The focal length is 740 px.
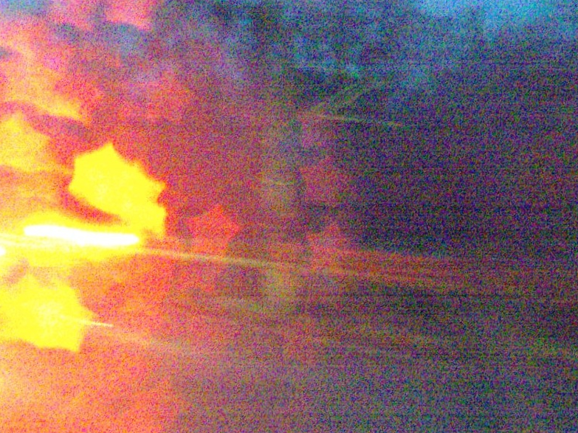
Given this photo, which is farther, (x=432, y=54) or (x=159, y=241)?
(x=432, y=54)

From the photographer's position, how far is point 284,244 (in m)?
8.11

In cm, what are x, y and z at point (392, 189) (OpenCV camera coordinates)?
(545, -140, 3820)

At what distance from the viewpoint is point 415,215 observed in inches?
1531

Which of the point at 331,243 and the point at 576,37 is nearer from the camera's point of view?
the point at 331,243

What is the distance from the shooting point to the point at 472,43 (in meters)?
52.9

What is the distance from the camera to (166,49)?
1745 inches

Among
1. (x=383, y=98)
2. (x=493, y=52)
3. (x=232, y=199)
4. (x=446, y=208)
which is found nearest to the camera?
(x=446, y=208)

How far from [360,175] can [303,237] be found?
97.3 feet

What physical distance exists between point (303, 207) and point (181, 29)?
21058 mm

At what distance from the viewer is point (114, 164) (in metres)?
50.3

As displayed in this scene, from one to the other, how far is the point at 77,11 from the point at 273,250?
4532 cm

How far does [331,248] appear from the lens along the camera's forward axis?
758 cm

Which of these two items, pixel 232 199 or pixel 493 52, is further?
pixel 232 199

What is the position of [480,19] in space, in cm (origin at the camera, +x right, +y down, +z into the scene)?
(1386, -1383, 5141)

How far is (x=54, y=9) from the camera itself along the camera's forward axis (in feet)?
177

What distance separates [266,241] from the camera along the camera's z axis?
27.3 ft

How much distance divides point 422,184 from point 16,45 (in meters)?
39.0

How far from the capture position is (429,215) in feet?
118

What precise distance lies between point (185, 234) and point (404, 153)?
32.6 meters

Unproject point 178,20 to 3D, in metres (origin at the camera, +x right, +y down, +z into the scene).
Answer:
(-7.28, -12.73, 49.36)

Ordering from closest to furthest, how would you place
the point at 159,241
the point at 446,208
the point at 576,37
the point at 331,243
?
the point at 159,241
the point at 331,243
the point at 446,208
the point at 576,37

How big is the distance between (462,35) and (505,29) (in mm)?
3664
